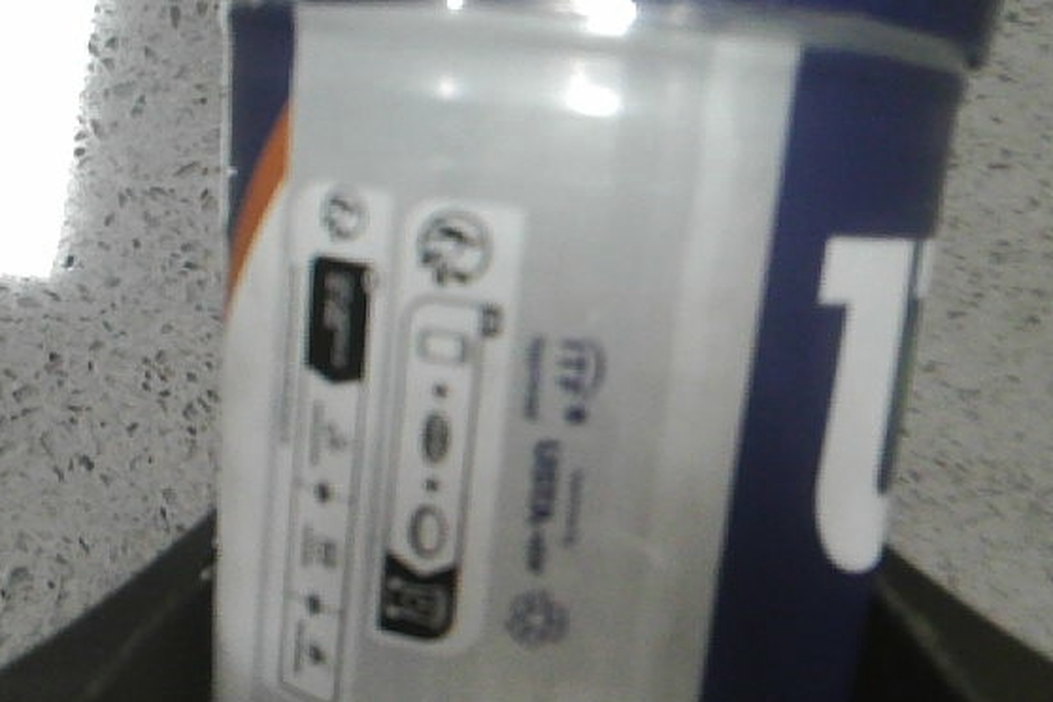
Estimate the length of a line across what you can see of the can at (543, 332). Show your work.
Real size ≈ 6.0 cm
Edges: (227, 332), (914, 332)
Size in the image = 914 − 227 = 687 px
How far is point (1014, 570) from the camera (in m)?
0.25
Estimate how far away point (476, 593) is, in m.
0.07
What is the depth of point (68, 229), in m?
0.17
